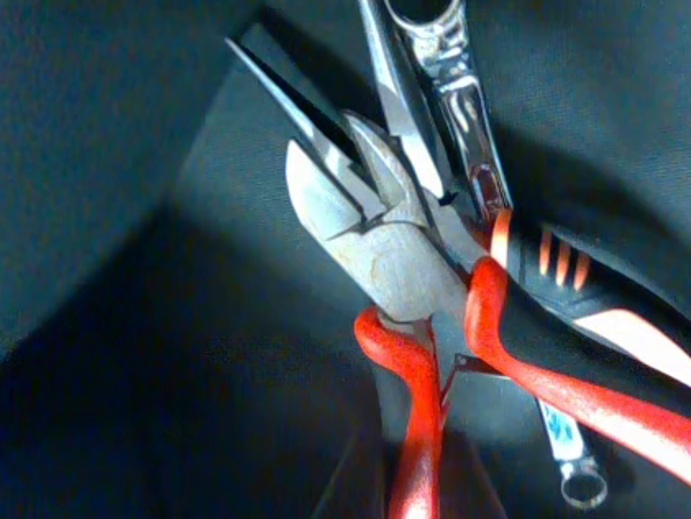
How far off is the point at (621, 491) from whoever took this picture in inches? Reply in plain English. It's 6.5 inches away.
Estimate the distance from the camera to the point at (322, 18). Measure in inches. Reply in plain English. Somewhere near 5.3 inches.
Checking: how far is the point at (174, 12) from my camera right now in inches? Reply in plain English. About 4.1 inches from the camera.
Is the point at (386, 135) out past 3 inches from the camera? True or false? true
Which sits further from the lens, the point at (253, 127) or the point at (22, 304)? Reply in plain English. The point at (253, 127) is the farther one.
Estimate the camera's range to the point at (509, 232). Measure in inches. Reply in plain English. The point at (509, 232) sits about 4.8 inches away.
